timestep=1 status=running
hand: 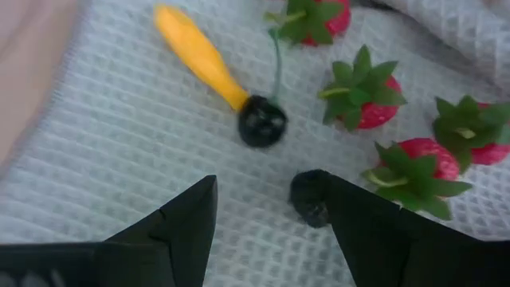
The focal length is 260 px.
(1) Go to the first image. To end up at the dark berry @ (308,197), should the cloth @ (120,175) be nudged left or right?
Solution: Right.
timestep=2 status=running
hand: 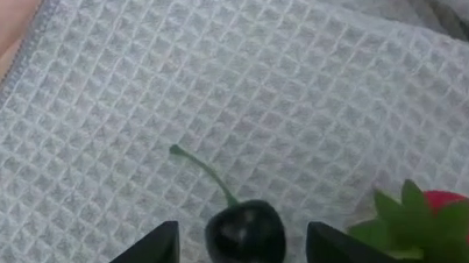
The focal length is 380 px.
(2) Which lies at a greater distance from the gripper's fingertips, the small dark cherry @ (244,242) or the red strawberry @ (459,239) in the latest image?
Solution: The red strawberry.
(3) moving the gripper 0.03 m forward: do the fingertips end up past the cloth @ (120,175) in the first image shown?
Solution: Yes.
